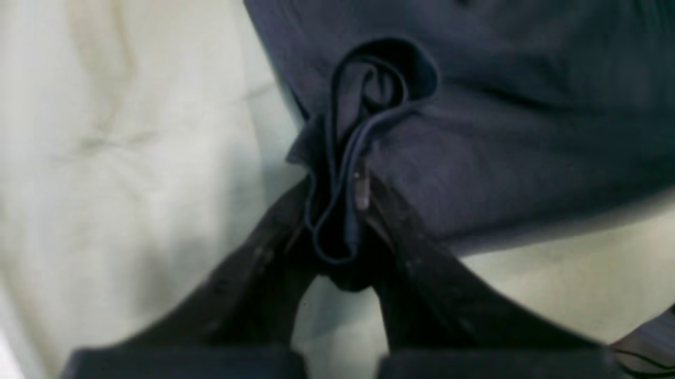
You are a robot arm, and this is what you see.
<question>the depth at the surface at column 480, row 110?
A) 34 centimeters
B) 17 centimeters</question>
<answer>B</answer>
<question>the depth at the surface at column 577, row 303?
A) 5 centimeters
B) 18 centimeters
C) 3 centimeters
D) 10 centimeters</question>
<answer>B</answer>
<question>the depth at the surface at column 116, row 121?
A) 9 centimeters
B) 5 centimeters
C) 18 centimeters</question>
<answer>C</answer>
